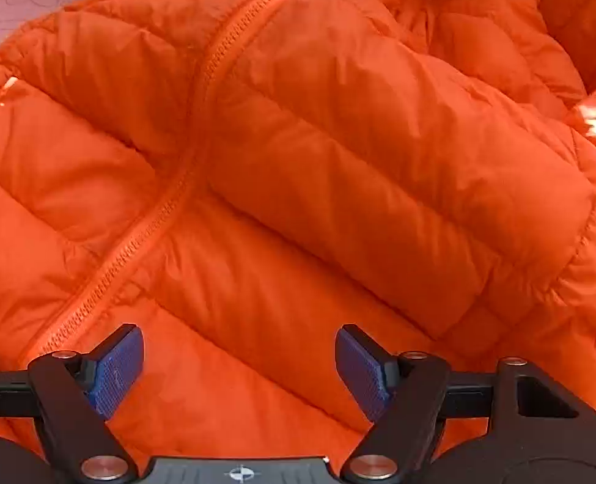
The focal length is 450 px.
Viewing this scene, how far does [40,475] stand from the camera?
0.165 feet

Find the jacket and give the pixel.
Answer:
[323, 145]

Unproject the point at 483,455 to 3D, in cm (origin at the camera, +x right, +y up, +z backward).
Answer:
(2.9, -3.2, -6.1)

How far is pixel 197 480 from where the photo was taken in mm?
56

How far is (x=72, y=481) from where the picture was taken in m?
0.053

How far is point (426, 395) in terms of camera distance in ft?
0.268

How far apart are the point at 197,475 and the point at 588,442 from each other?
0.063 metres

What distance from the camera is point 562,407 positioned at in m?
0.074

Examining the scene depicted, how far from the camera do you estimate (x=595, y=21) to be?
0.957ft

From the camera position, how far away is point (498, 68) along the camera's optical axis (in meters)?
0.269

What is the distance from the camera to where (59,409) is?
0.223 ft

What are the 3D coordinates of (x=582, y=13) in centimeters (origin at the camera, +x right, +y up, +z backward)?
(25.2, 18.9, -30.1)
